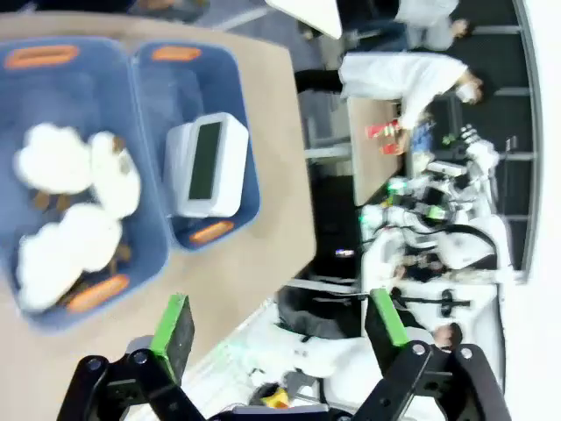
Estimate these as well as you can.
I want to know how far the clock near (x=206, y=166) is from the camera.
about 410 mm
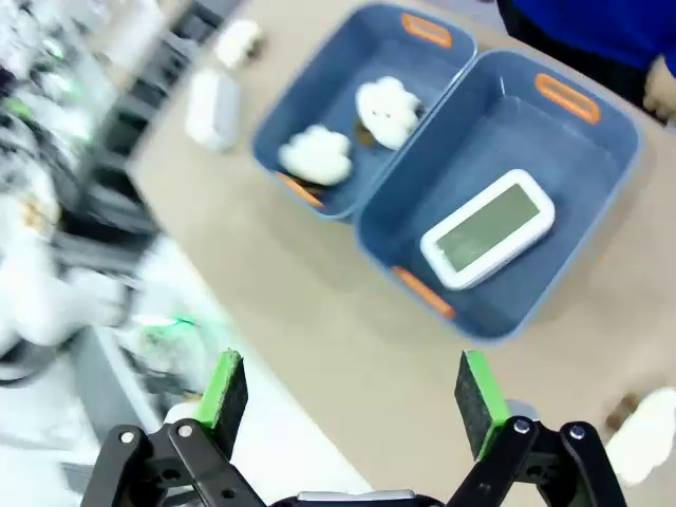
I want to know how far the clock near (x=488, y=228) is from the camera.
about 364 mm
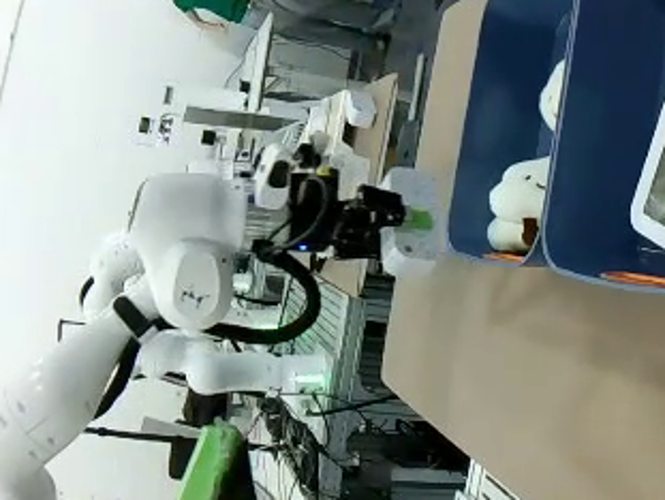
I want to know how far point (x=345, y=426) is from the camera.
about 2103 mm
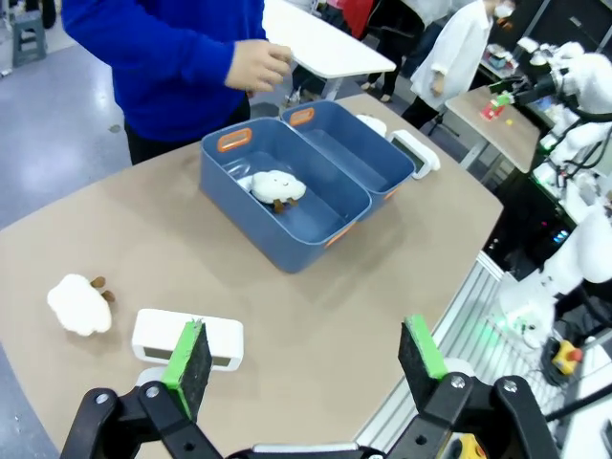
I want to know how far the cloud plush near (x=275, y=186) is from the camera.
about 605 mm
